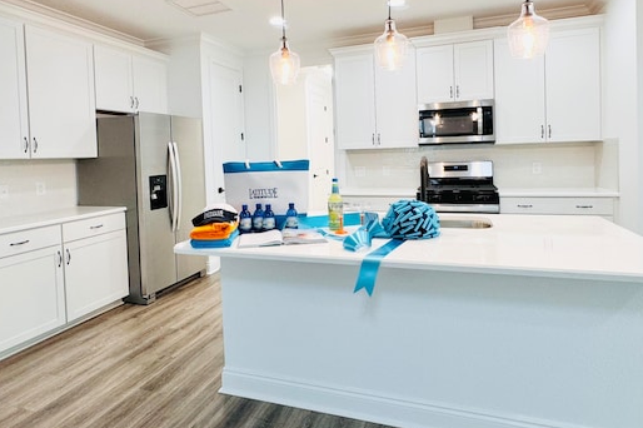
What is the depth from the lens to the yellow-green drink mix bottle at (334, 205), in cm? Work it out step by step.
Opposite edges: (335, 177), (335, 233)
True size across the view ≈ 28.3 cm
Size in the image = 233 − 177 = 56 px
Focal length ≈ 400 px
Depth = focal length × true size ÷ size in the image = 400 × 28.3 ÷ 56 = 202.1 cm
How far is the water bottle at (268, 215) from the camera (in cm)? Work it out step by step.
Opposite edges: (268, 203), (268, 230)
True size across the view ≈ 14.5 cm
Size in the image = 230 − 203 = 27 px
Depth = focal length × true size ÷ size in the image = 400 × 14.5 ÷ 27 = 214.8 cm
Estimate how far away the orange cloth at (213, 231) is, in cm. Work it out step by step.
Opposite edges: (190, 233), (236, 229)
True size across the view ≈ 22.0 cm
Size in the image = √((236 − 190)² + (233 − 229)²) = 46 px
Depth = focal length × true size ÷ size in the image = 400 × 22.0 ÷ 46 = 191.3 cm
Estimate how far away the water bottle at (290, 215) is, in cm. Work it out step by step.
Opposite edges: (292, 202), (291, 229)
True size across the view ≈ 14.2 cm
Size in the image = √((292 − 291)² + (229 − 202)²) = 27 px
Depth = focal length × true size ÷ size in the image = 400 × 14.2 ÷ 27 = 210.4 cm
